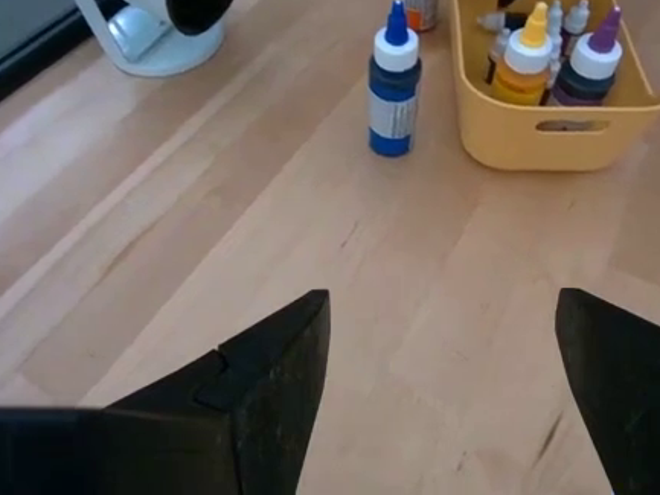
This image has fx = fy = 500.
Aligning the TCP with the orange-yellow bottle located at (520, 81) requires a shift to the right.
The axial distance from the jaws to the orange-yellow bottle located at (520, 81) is 23.5 cm.
